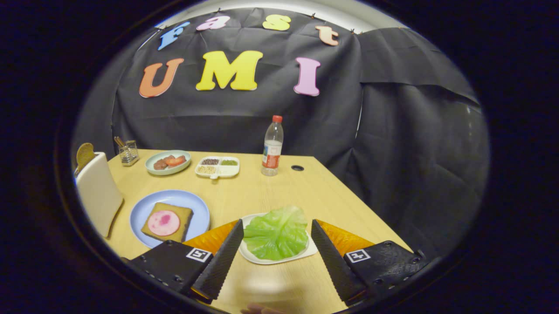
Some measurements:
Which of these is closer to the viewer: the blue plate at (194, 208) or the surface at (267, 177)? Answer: the blue plate at (194, 208)
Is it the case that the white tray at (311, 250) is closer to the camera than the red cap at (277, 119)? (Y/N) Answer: Y
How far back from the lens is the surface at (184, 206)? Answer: 25.8 centimetres
